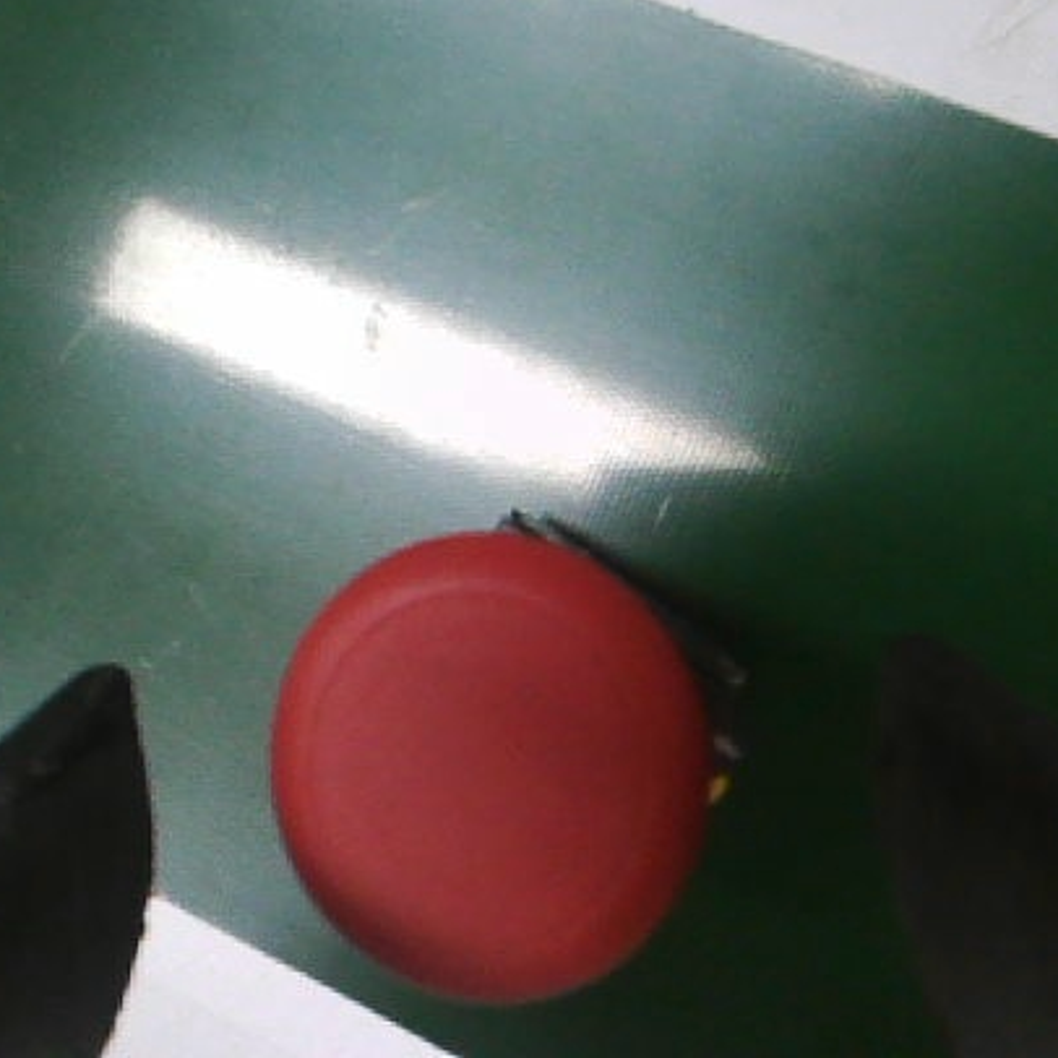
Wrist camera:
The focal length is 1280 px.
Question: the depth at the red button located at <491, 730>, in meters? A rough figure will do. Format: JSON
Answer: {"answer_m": 0.12}

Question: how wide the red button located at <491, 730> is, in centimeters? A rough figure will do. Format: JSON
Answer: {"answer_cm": 4}

